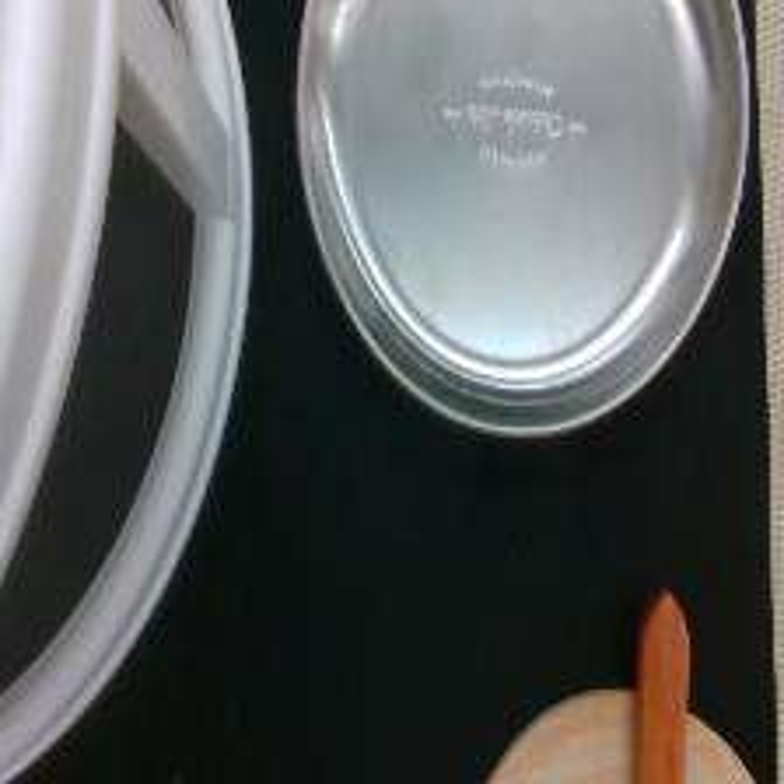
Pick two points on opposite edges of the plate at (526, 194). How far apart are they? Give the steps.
Actual span ≈ 16.0 cm
Edge pixels: (313, 218), (733, 218)
Span in the image = 733 - 313 = 420 px
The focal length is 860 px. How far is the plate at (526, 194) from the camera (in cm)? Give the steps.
Distance from the camera = focal length × actual span / span in the image = 860 × 16.0 / 420 = 32.8 cm
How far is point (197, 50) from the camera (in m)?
0.309
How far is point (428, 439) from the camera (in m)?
0.329
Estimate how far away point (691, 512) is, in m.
0.328
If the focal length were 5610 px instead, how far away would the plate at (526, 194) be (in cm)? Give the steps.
Distance from the camera = focal length × actual span / span in the image = 5610 × 16.0 / 420 = 213.7 cm
